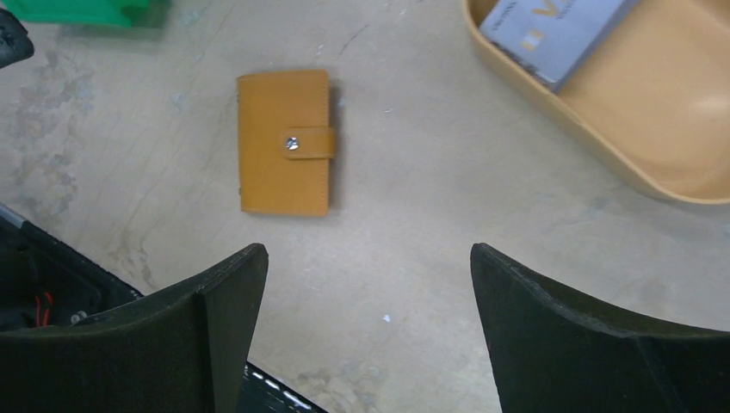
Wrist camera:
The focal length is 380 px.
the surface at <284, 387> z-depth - 12.2in
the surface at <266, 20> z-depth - 11.4in
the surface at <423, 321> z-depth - 10.8in
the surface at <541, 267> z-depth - 9.7in
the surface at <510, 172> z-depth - 9.8in
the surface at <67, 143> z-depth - 14.2in
